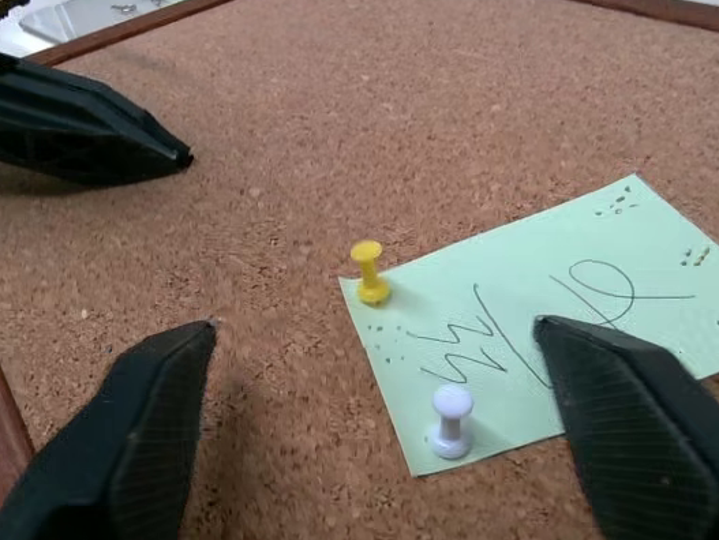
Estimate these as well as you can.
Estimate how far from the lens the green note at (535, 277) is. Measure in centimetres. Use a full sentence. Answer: Looking through the camera, the green note at (535, 277) is about 12.3 cm away.
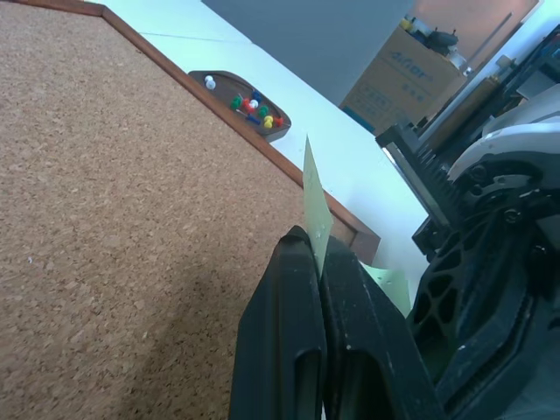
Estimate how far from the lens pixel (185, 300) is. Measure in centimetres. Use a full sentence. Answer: Looking through the camera, pixel (185, 300) is about 12.7 cm away.
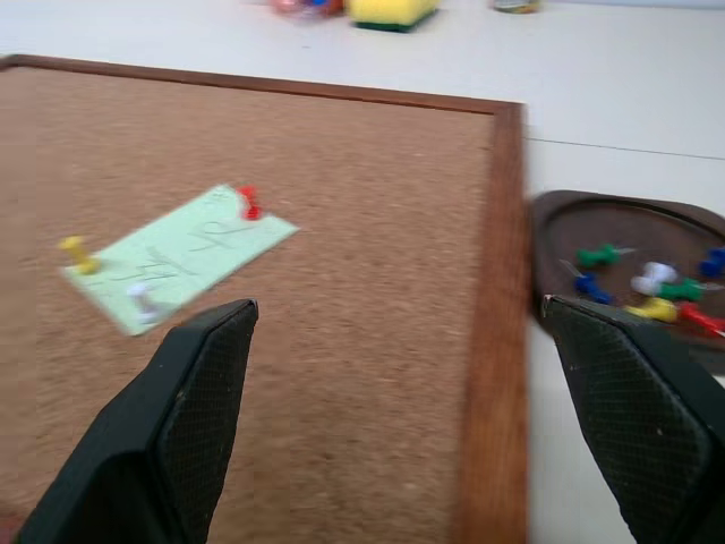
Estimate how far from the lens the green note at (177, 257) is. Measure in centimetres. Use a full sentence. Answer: Looking through the camera, the green note at (177, 257) is about 17.0 cm away.
